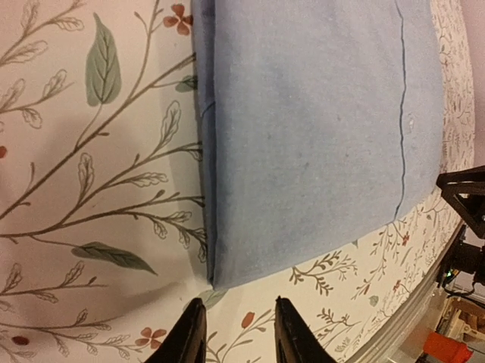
**Tell the distance of the fingers tips to the blue cloth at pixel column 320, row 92.
A. 4.3 inches
B. 2.1 inches
C. 0.5 inches
D. 1.1 inches**
A. 4.3 inches

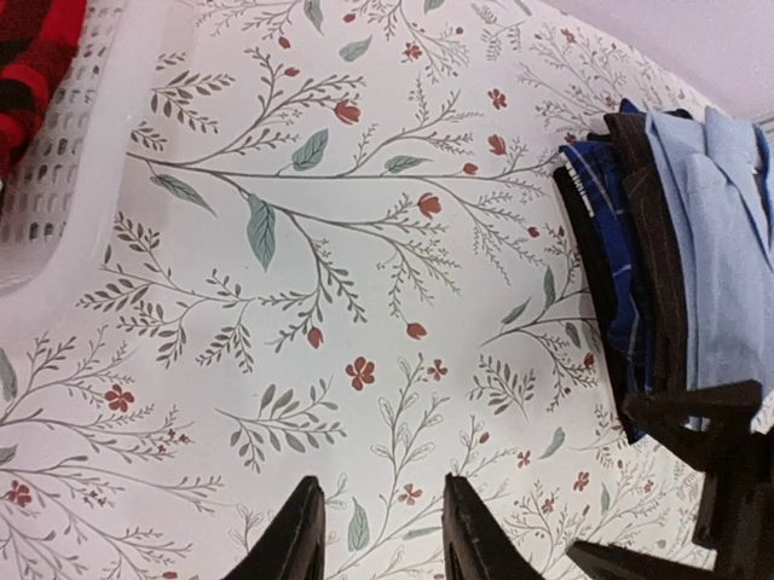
**Tell the distance of the fingers tips to the light blue shirt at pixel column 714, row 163.
A. 14.4 inches
B. 10.3 inches**
B. 10.3 inches

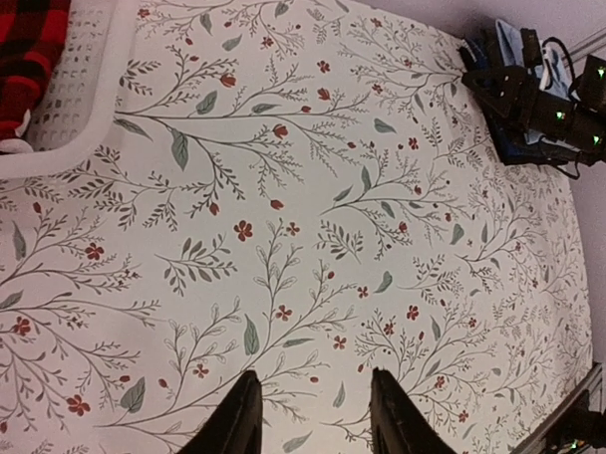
**Tell the distance of the fingers tips to the white lattice basket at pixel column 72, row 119.
A. 22.0 inches
B. 2.9 inches
C. 11.2 inches
D. 5.8 inches**
C. 11.2 inches

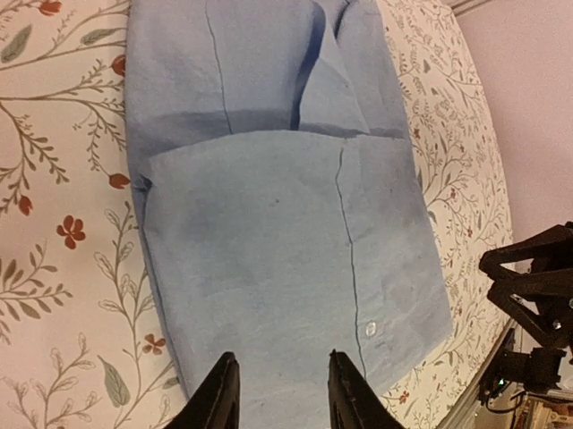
**Tell the distance of the fingers tips to the blue cloth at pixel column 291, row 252.
A. 1.4 inches
B. 5.7 inches
C. 3.6 inches
D. 2.3 inches**
C. 3.6 inches

